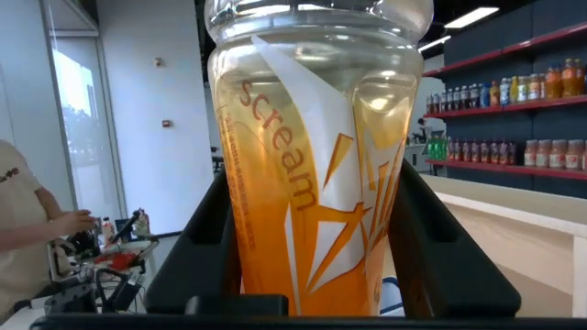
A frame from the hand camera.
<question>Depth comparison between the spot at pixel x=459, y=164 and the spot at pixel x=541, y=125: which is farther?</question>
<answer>The spot at pixel x=459, y=164, I'd say.</answer>
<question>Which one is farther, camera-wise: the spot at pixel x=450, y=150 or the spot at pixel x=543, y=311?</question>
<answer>The more distant is the spot at pixel x=450, y=150.</answer>
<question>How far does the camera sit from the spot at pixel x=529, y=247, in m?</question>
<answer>Somewhere near 0.51 metres.</answer>
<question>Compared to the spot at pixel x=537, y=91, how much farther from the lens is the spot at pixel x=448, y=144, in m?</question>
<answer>0.55 metres farther.</answer>
